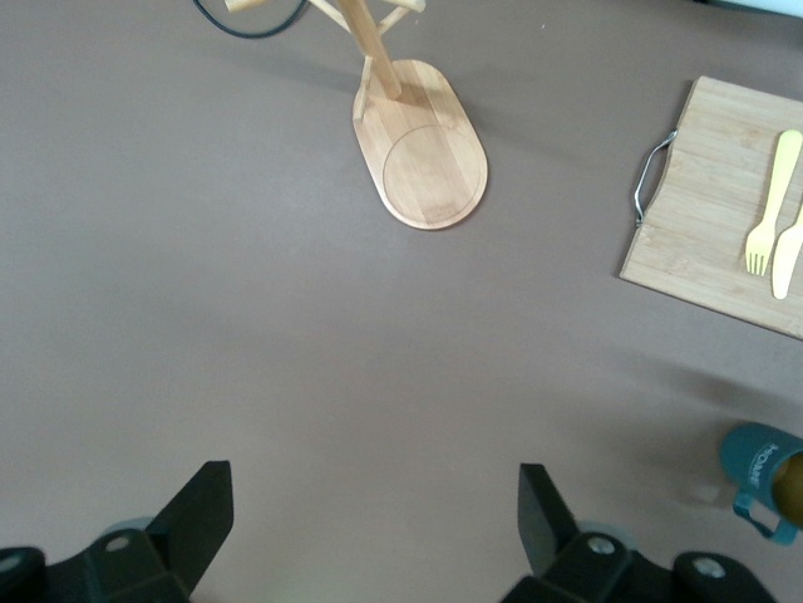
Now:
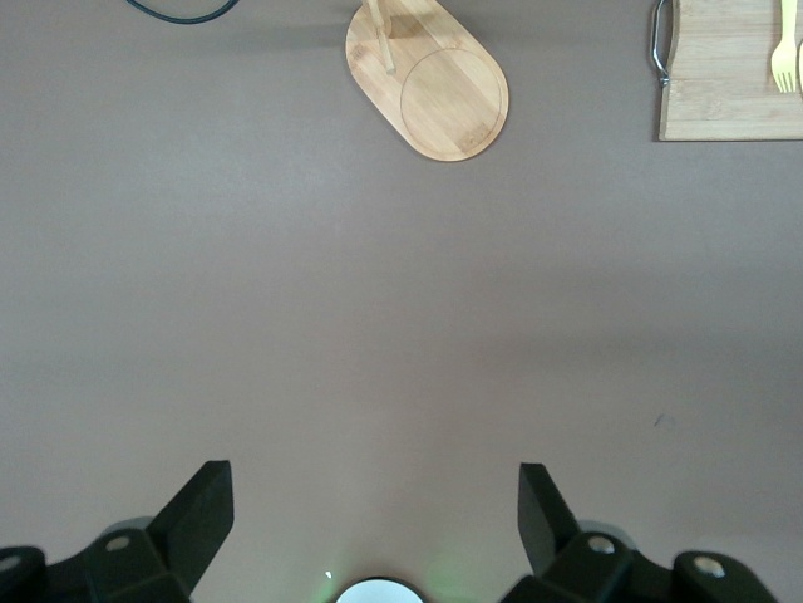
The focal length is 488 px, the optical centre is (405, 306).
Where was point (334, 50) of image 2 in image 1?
[346, 96]
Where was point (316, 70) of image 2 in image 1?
[325, 108]
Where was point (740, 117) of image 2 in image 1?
[704, 282]
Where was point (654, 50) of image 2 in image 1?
[636, 191]
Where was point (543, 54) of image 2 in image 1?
[532, 160]
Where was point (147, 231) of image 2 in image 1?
[132, 195]
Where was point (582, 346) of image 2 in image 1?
[482, 452]
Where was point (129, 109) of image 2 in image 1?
[161, 89]
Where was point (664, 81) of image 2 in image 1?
[638, 222]
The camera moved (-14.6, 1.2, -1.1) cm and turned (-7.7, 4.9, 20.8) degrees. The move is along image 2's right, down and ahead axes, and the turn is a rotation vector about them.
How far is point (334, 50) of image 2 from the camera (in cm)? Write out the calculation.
Match in image 1: (346, 96)
Lens distortion: small
With the camera's turn undone = (346, 96) rotated by (7.7, -4.9, -20.8) degrees = (208, 56)
Parallax in x = 208 - 334 = -126 px
Pixels from centre = 208 - 405 = -197 px
Depth = (focal length * move right - pixels from centre * move ahead) / parallax = (488 * (-14.6) - (-197) * (-1.1)) / (-126) = (-7124.8 - 216.7) / (-126) = -7341.5 / (-126) = 58.3 cm
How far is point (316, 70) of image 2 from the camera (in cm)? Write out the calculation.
Match in image 1: (325, 108)
Lens distortion: small
With the camera's turn undone = (325, 108) rotated by (7.7, -4.9, -20.8) degrees = (192, 76)
Parallax in x = 192 - 316 = -124 px
Pixels from centre = 192 - 405 = -213 px
Depth = (focal length * move right - pixels from centre * move ahead) / parallax = (488 * (-14.6) - (-213) * (-1.1)) / (-124) = (-7124.8 - 234.3) / (-124) = -7359.1 / (-124) = 59.3 cm
